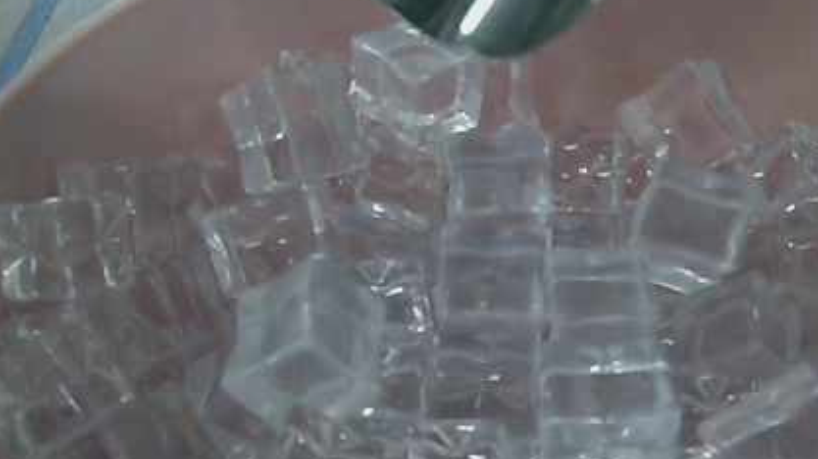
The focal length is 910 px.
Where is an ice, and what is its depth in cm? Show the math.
Position in the image: (310, 322)
Endpoints: (298, 405), (310, 258)
Span in the image = sqrt((310 - 298)^2 + (405 - 258)^2) = 147 px
Actual span: about 2.7 cm
Distance = focal length * actual span / span in the image = 910 * 2.7 / 147 = 16.7 cm
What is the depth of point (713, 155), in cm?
21.9
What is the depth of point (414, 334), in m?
0.183
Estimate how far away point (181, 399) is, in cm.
17.3
